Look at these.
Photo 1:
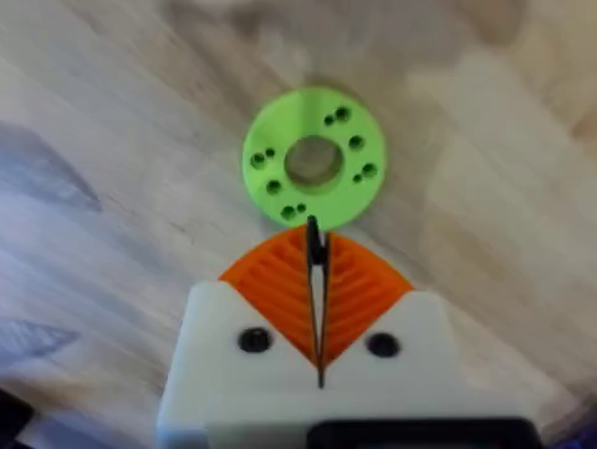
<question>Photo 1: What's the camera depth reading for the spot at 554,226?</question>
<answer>32.2 centimetres, roughly.</answer>
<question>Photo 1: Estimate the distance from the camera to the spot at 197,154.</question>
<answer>The spot at 197,154 sits about 29.3 centimetres away.</answer>
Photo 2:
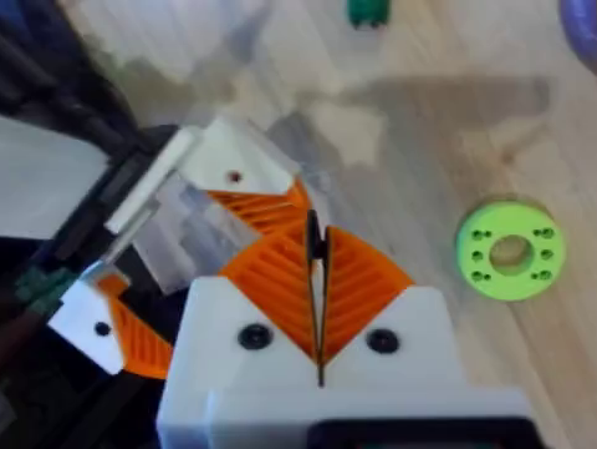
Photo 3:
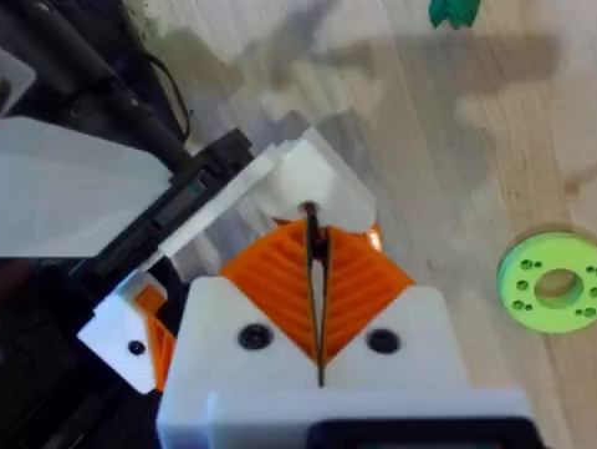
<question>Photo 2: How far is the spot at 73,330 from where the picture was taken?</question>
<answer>Around 28.3 centimetres.</answer>
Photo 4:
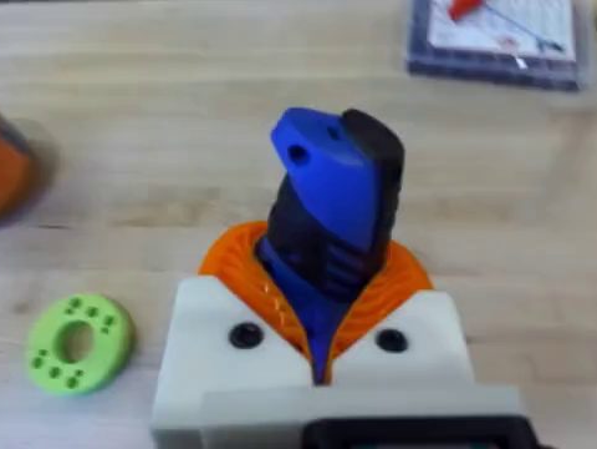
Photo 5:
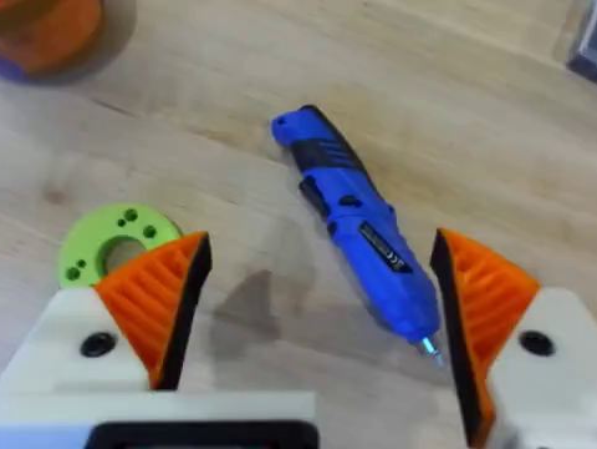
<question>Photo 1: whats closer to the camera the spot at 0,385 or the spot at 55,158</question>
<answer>It's the spot at 55,158.</answer>
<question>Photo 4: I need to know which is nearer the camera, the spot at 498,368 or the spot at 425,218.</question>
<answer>The spot at 498,368 sits closer.</answer>
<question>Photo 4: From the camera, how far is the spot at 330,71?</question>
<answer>About 53.3 centimetres.</answer>
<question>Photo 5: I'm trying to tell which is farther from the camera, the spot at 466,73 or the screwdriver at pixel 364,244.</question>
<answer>The spot at 466,73, by depth.</answer>
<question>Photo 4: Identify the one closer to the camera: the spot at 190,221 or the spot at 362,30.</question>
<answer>The spot at 190,221 is closer to the camera.</answer>
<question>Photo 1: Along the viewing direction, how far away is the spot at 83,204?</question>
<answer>The spot at 83,204 sits about 30.5 centimetres away.</answer>
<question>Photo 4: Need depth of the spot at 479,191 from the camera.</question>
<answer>Around 46.0 centimetres.</answer>
